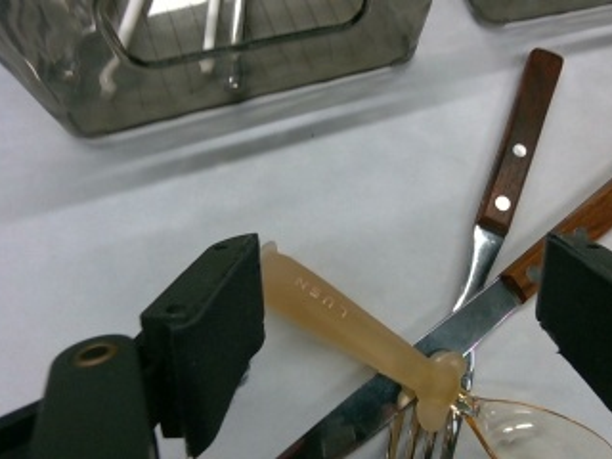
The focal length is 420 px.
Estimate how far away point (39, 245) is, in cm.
14.4
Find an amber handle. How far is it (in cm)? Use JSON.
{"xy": [546, 62], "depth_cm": 19.2}
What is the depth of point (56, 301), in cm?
13.8
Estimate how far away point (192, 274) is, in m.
0.08
